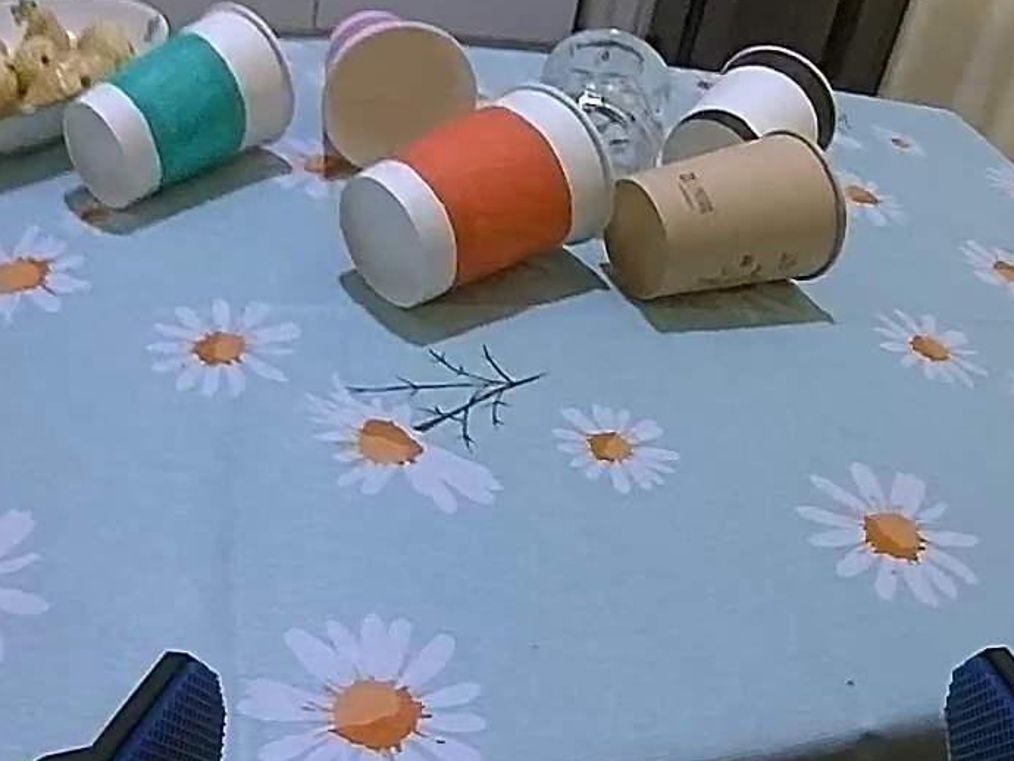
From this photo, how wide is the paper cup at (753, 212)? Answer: In reality, the paper cup at (753, 212) is 0.057m wide.
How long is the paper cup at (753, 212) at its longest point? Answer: Measured end to end, the paper cup at (753, 212) is approximately 0.103m.
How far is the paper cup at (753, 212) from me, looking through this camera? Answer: The range from the camera to the paper cup at (753, 212) is 0.364m.
